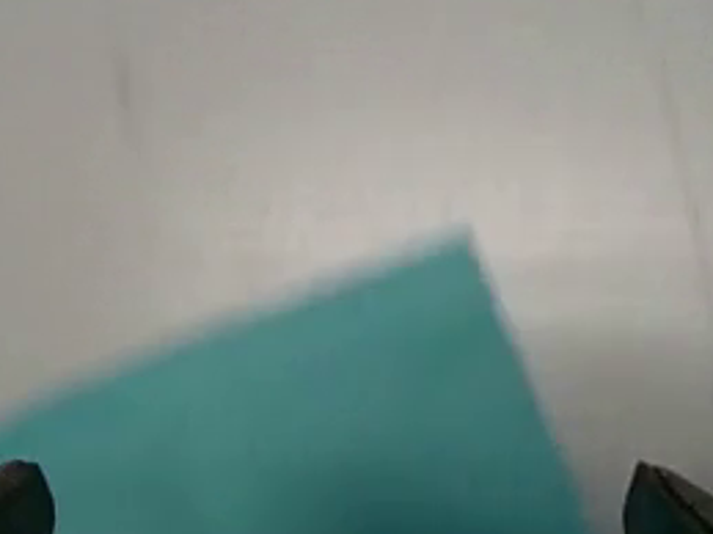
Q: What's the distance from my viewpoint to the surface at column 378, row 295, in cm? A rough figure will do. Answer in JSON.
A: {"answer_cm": 23}
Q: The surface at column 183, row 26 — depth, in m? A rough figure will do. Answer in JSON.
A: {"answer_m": 0.25}
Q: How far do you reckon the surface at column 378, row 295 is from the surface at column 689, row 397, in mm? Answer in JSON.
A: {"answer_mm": 69}
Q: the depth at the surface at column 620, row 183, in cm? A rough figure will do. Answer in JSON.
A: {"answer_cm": 23}
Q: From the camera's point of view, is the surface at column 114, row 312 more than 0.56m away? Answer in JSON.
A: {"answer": false}
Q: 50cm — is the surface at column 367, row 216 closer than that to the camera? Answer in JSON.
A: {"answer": true}
